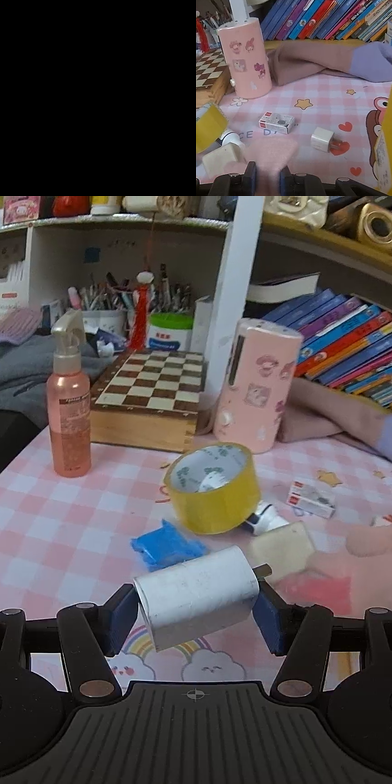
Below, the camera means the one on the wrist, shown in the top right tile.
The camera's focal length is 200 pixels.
The camera is separated from the small white carton located at 276,122 by 13 inches.
The distance from the camera to the yellow tape roll located at 204,129 is 11 inches.
